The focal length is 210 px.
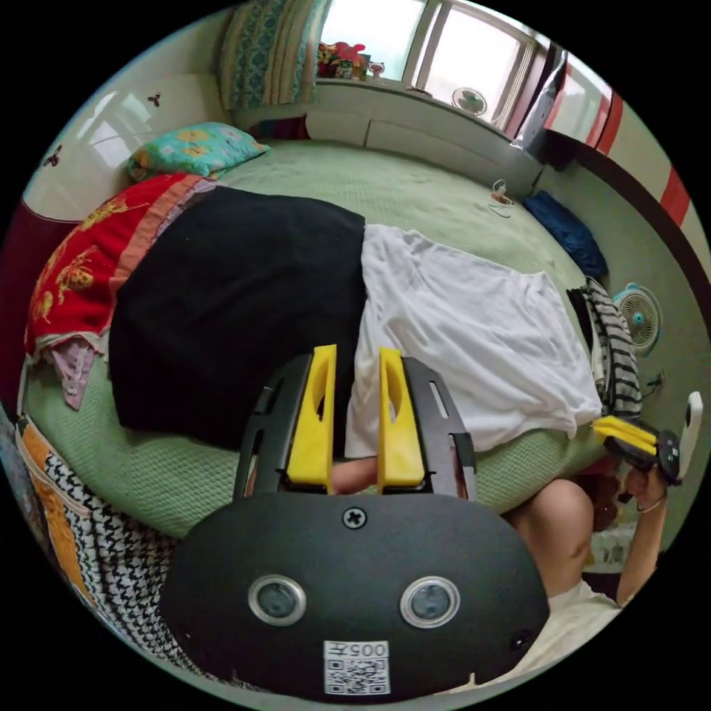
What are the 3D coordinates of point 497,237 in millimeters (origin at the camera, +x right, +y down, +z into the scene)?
(515, -465, 595)

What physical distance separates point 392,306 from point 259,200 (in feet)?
1.207

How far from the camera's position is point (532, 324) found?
39.8 cm

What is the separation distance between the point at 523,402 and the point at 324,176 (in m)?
0.920

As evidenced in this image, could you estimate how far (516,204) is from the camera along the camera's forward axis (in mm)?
1133

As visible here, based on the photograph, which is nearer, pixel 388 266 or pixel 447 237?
pixel 388 266

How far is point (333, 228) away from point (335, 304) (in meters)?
0.187

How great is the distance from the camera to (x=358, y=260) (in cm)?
35.7

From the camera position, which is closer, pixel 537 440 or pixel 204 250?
pixel 204 250

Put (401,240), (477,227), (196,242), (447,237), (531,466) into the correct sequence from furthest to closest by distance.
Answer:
(477,227), (447,237), (401,240), (531,466), (196,242)

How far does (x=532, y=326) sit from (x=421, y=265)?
312 millimetres

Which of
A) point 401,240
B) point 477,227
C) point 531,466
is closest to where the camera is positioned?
point 531,466

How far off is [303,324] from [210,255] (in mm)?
181

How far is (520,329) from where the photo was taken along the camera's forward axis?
0.382 meters

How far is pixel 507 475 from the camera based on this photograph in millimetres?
258

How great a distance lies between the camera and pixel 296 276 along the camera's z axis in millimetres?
275

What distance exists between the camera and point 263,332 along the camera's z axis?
23.7 centimetres

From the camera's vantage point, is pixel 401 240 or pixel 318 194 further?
pixel 318 194

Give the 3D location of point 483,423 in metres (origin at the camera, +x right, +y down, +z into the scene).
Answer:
(0.191, 0.094, 0.280)

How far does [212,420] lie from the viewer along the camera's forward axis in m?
0.213

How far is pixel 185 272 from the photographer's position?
0.210m

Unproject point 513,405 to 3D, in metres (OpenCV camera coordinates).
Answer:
(0.271, 0.076, 0.303)

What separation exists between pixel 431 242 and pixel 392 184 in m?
0.457
